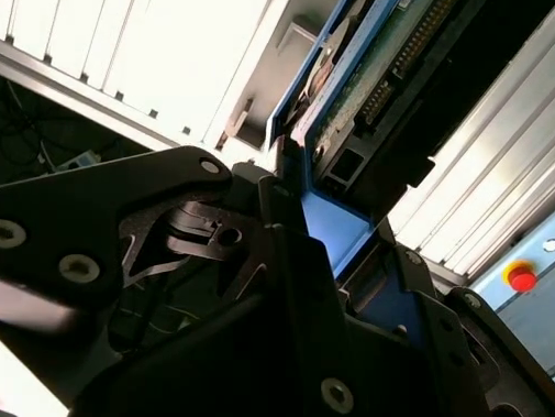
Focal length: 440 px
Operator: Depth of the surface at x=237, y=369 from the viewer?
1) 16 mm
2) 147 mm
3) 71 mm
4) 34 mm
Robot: 3
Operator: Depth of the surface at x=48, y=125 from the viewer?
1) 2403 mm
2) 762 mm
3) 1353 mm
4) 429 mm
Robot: 3
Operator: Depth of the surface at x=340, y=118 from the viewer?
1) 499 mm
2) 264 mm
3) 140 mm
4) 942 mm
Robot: 3
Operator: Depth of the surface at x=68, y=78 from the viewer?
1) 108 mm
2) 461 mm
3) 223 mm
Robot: 2
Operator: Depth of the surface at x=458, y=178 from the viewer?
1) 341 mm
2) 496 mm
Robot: 2
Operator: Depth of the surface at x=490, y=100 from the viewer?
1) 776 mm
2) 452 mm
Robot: 2
